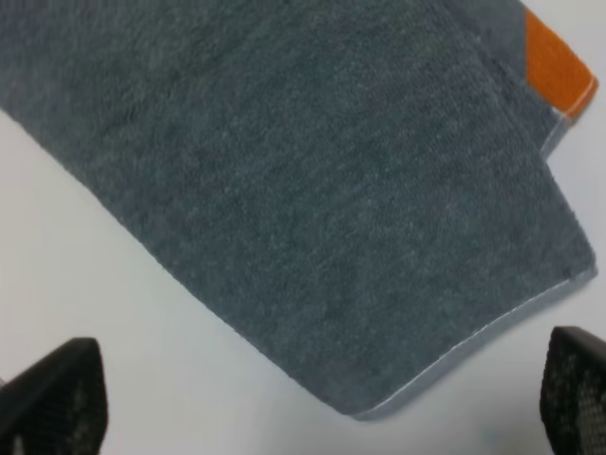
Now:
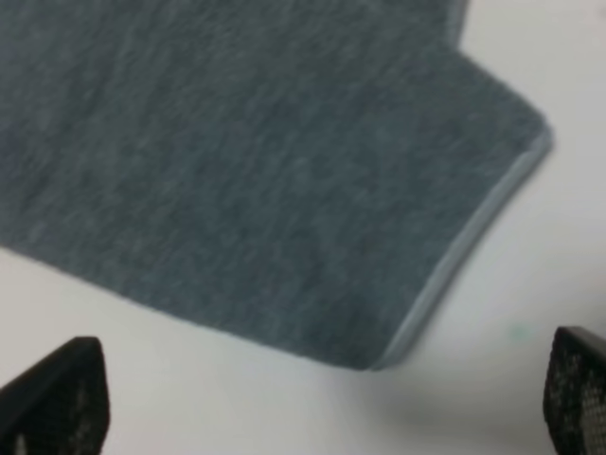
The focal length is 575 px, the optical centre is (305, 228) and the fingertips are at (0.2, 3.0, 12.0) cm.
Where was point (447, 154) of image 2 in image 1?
[499, 252]
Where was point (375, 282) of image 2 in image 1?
[390, 339]
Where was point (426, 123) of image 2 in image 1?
[492, 217]
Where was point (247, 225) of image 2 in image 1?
[298, 237]
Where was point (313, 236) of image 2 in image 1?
[353, 273]
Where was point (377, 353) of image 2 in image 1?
[367, 403]
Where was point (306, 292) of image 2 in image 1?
[325, 321]
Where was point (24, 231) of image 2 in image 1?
[90, 154]
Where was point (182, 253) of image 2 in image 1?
[229, 238]
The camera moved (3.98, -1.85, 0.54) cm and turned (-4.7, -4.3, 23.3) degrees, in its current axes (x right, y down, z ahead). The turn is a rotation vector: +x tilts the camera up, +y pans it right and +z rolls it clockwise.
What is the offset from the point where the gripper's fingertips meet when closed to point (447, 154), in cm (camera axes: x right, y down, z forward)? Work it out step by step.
In image 1: (499, 252)
Lens distortion: small
Without the rotation = (499, 252) rotated by (4.7, 4.3, -23.3) degrees = (532, 116)
Parallax in x = 532 - 447 = 85 px
Pixels from centre = 532 - 305 = 227 px
Depth = (focal length * move right - pixels from centre * move ahead) / parallax = (575 * 3.98 - 227 * 0.54) / 85 = (2288.5 - 122.58) / 85 = 2165.92 / 85 = 25.5 cm
Right of the camera = (x - centre x) * depth / focal length = (447 - 305) * 25.5 / 575 = 6.3 cm
Down from the camera = (y - centre y) * depth / focal length = (154 - 228) * 25.5 / 575 = -3.3 cm
Offset = (right, down, depth) - fingertips = (6.3, -3.3, 25.5) - (0.2, 3.0, 12.0) = (6.1, -6.3, 13.5) cm
If I closed now, would that point be between the fingertips? no
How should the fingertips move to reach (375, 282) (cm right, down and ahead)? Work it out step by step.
In image 1: (390, 339)
Lens distortion: small
Without the rotation = (390, 339) rotated by (4.7, 4.3, -23.3) degrees = (460, 242)
Parallax in x = 460 - 375 = 85 px
Pixels from centre = 460 - 305 = 155 px
Depth = (focal length * move right - pixels from centre * move ahead) / parallax = (575 * 3.98 - 155 * 0.54) / 85 = (2288.5 - 83.7) / 85 = 2204.8 / 85 = 25.9 cm
Right of the camera = (x - centre x) * depth / focal length = (375 - 305) * 25.9 / 575 = 3.2 cm
Down from the camera = (y - centre y) * depth / focal length = (282 - 228) * 25.9 / 575 = 2.4 cm
Offset = (right, down, depth) - fingertips = (3.2, 2.4, 25.9) - (0.2, 3.0, 12.0) = (3.0, -0.6, 13.9) cm
If I closed now, would that point be between the fingertips? no
